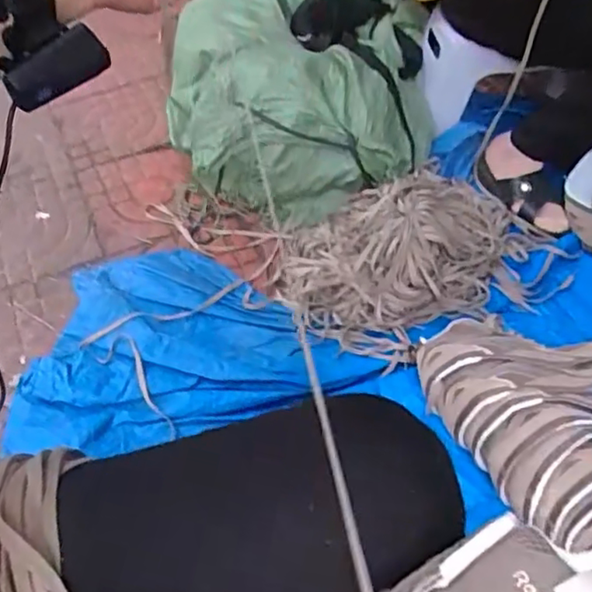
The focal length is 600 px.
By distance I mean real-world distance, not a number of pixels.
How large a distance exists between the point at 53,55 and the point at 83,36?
25 millimetres

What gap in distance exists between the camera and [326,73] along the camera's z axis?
102.9 centimetres

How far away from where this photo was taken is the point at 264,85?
103.1 centimetres

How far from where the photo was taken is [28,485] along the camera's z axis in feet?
1.098

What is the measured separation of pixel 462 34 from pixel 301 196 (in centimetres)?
41.3

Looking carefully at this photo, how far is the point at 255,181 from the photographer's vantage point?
106.9 centimetres

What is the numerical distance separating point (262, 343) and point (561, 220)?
0.558 metres

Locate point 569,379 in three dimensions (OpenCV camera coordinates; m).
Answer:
(0.322, 0.098, 0.718)

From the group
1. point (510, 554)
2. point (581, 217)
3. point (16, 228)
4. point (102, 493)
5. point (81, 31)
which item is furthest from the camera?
point (16, 228)

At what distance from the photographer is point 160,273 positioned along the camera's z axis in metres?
1.003

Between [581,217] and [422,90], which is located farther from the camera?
[422,90]

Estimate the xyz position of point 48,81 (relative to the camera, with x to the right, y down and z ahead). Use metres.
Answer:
(-0.171, -0.148, 0.407)

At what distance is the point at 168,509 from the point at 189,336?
615 millimetres

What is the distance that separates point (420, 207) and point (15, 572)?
0.709 meters

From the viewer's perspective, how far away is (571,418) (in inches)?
26.23

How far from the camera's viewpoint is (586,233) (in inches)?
39.71

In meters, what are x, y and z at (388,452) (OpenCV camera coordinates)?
(0.053, 0.090, 0.351)

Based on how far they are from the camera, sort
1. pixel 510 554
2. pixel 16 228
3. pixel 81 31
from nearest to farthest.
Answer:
pixel 510 554 → pixel 81 31 → pixel 16 228

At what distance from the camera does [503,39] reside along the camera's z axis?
1025mm

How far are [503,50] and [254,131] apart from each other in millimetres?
470

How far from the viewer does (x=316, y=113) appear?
1.014 metres

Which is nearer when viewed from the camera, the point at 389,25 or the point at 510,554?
the point at 510,554
